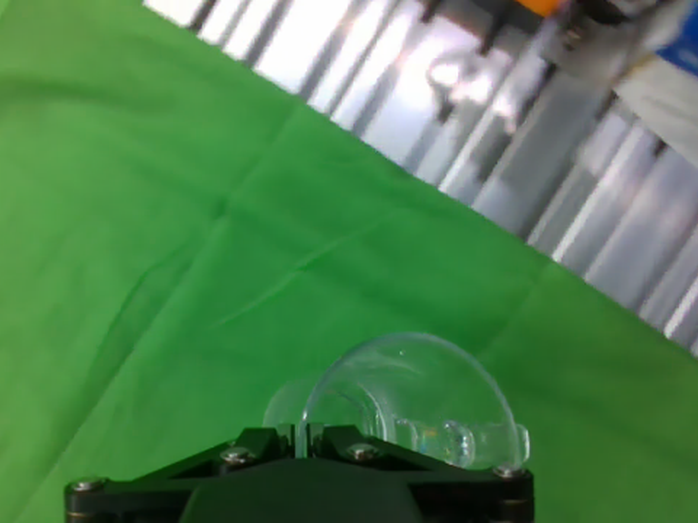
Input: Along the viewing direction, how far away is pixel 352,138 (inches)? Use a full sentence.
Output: The distance between the lens and pixel 352,138 is 15.6 inches.
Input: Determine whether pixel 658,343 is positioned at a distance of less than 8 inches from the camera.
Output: No.
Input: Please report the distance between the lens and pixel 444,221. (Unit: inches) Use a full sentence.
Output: From the viewpoint of this photo, pixel 444,221 is 15.7 inches away.
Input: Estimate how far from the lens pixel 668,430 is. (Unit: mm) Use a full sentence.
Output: The estimated depth of pixel 668,430 from the camera is 402 millimeters.
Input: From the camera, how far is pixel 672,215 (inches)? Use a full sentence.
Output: In camera coordinates, pixel 672,215 has a depth of 16.0 inches.
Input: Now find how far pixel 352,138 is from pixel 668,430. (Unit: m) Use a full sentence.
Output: distance from pixel 668,430 to pixel 352,138 is roughly 0.255 meters
